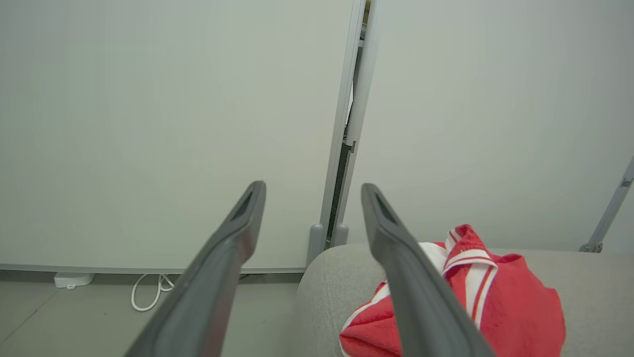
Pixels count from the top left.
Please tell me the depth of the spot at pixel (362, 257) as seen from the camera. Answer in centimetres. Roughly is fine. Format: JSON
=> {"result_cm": 43}
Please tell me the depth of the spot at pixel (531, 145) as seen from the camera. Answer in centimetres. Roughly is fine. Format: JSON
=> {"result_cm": 75}
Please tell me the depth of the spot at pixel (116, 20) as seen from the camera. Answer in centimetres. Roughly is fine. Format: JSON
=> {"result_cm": 48}
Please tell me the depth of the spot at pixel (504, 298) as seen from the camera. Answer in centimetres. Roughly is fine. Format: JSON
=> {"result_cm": 22}
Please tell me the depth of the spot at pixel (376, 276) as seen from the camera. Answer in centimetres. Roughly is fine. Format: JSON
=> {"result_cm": 38}
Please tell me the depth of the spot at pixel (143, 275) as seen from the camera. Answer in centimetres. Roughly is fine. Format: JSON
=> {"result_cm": 76}
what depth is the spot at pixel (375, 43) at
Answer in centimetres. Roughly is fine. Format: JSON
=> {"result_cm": 58}
